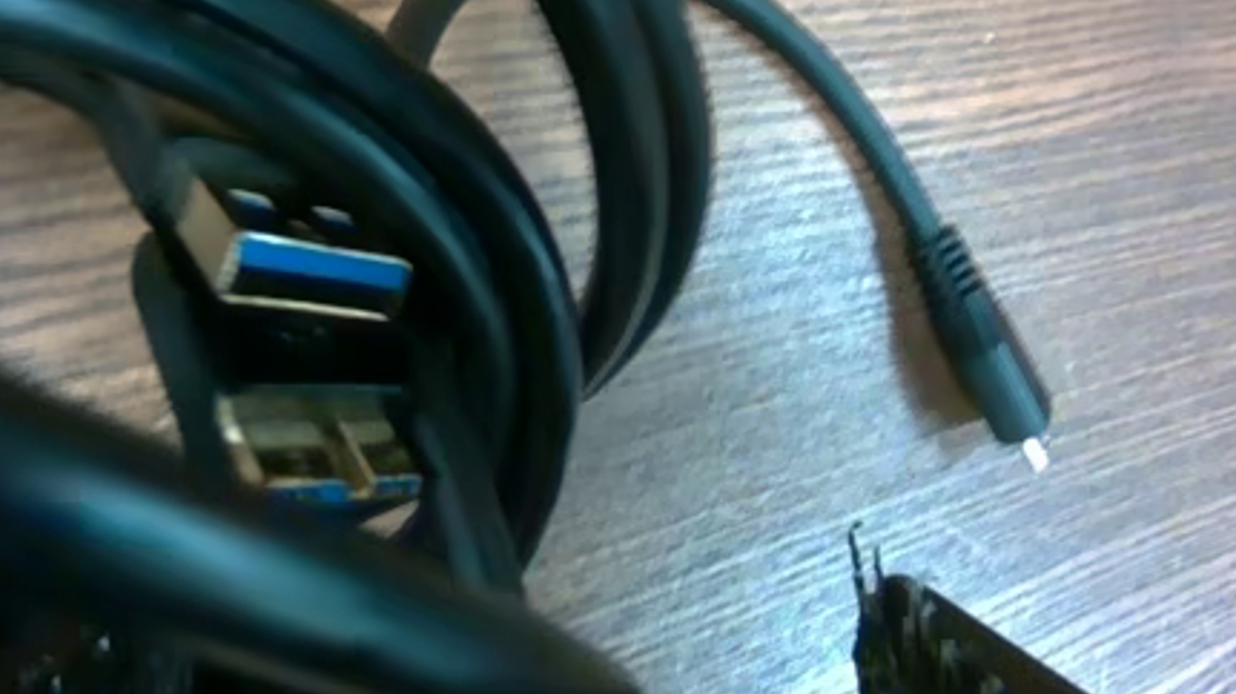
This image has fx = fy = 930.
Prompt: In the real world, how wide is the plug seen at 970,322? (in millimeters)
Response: 12 millimeters

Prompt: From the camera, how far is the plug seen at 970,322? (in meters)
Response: 0.160 meters

